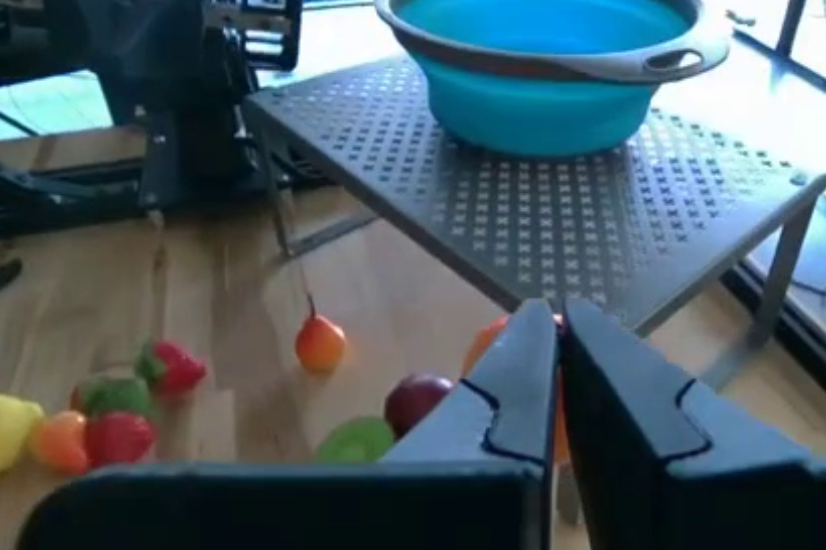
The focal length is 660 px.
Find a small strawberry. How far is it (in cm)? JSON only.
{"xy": [170, 369], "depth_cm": 39.4}
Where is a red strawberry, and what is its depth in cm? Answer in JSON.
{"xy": [119, 432], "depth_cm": 35.3}
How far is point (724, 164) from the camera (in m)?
0.39
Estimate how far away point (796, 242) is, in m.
0.41
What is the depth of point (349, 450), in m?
0.34
